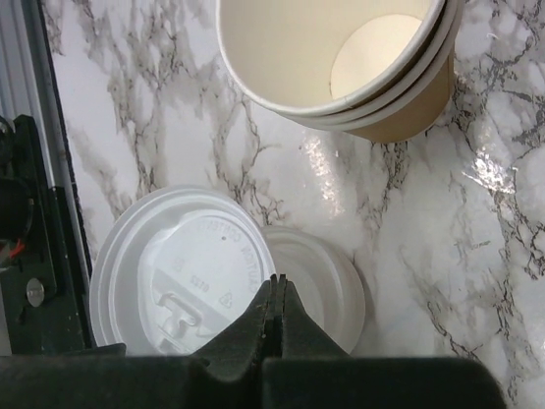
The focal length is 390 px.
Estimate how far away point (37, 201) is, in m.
0.393
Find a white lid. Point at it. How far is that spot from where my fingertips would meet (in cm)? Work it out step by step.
Where the fingertips would meet: at (279, 289), depth ≈ 14.9 cm
White lid: at (185, 261), depth ≈ 17.8 cm
Forward = object depth - fingertip depth = 17.8 - 14.9 = 2.9 cm
Right of the fingertips ≈ -4.5 cm
Down from the fingertips ≈ -0.9 cm
Distance = sqrt(forward^2 + right^2 + down^2) = sqrt(2.9^2 + (-4.5)^2 + (-0.9)^2) = 5.4 cm
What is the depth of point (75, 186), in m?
0.382
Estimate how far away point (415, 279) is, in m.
0.231
